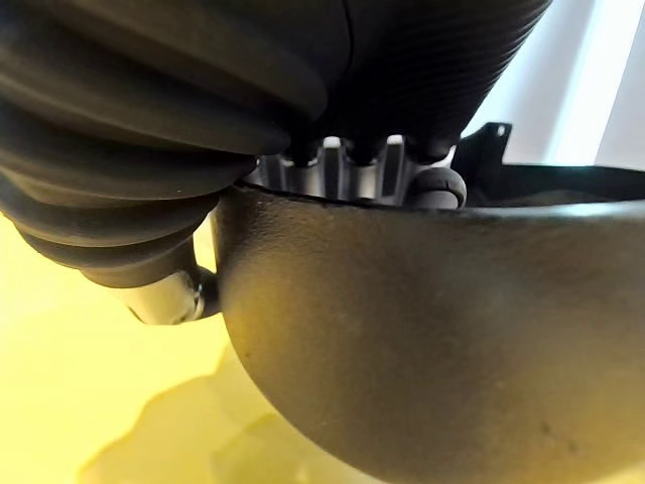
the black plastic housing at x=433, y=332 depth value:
59 millimeters
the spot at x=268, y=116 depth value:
64 millimeters
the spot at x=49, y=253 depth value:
76 millimeters
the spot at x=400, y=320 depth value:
61 millimeters
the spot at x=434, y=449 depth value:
66 millimeters
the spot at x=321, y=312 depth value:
68 millimeters
